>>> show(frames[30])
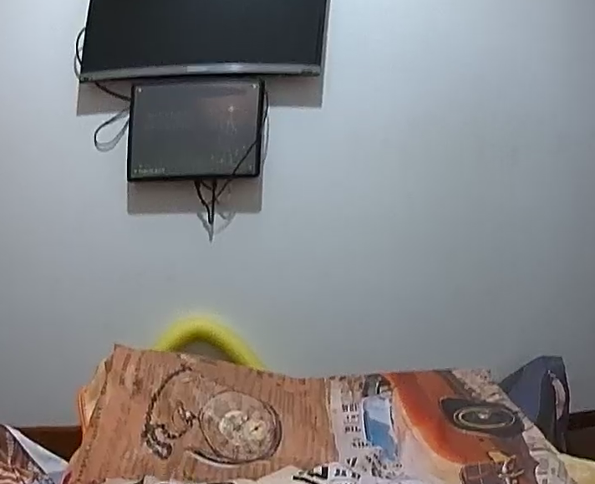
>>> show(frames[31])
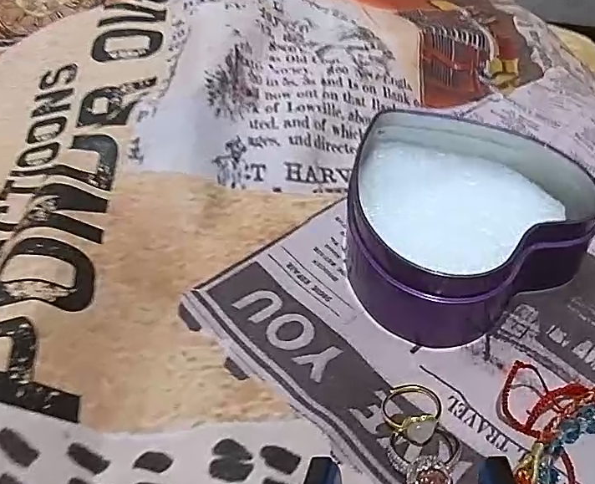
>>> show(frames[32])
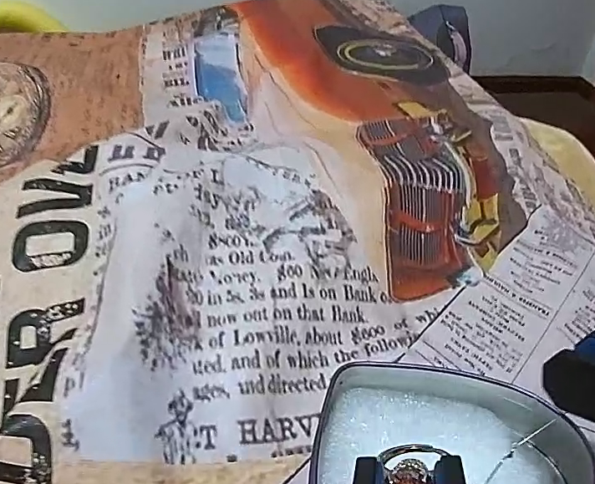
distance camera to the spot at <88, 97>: 0.4 metres
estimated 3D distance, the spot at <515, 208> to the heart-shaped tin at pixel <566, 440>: 0.2 metres
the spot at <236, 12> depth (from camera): 0.6 metres
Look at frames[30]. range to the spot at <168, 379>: 0.8 metres
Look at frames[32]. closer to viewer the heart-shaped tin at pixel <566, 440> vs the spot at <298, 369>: the heart-shaped tin at pixel <566, 440>
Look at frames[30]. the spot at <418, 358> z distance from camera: 1.7 metres
